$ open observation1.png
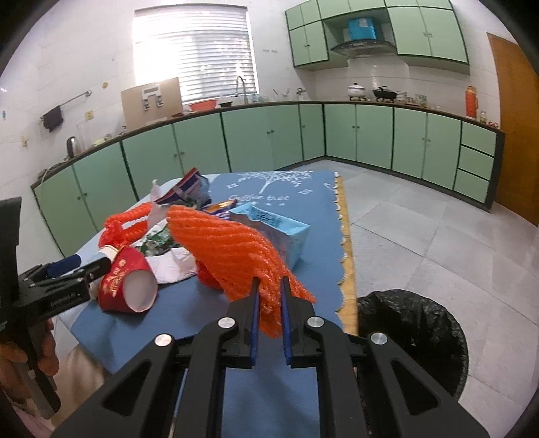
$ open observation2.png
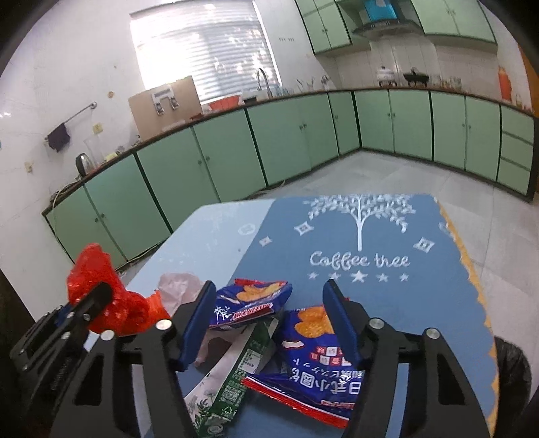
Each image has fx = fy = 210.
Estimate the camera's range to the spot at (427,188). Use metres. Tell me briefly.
Maybe 1.24m.
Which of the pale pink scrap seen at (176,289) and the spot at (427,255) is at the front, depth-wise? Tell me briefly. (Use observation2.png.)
The pale pink scrap seen at (176,289) is the nearer one.
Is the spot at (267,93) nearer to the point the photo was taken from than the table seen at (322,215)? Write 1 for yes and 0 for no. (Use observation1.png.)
0
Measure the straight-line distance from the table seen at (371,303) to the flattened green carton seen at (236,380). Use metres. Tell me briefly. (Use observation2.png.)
approx 0.15m
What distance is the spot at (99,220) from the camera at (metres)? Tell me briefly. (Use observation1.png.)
The camera is 1.26m from the spot at (99,220).
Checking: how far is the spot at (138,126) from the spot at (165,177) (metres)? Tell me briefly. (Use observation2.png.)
I'd say 0.52m.
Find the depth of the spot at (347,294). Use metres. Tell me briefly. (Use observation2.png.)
0.21m or so.
